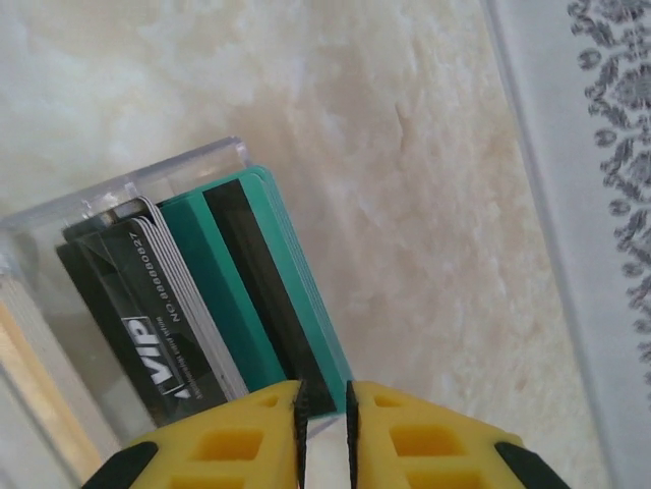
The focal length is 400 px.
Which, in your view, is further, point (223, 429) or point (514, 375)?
point (514, 375)

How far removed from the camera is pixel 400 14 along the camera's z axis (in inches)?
9.45

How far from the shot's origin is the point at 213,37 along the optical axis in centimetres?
17.7

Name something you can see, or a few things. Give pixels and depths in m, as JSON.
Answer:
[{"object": "teal card", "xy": [236, 295], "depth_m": 0.128}]

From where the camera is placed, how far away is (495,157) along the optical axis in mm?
296

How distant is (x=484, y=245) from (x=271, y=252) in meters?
0.213

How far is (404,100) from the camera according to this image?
9.57 inches

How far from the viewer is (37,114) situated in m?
0.143

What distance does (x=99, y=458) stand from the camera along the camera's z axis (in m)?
0.105

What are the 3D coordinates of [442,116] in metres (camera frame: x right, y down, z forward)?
(0.077, -0.087, 0.263)

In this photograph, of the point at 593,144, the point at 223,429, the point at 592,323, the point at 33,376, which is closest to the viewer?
the point at 223,429

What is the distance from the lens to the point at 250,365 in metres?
0.134

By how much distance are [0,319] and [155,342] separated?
3.9 centimetres

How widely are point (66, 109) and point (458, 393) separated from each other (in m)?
0.276

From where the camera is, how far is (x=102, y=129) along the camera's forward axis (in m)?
0.154

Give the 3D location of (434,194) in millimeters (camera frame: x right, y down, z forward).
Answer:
(71, -35, 259)

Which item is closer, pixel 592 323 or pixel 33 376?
pixel 33 376

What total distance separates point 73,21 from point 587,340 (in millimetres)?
455
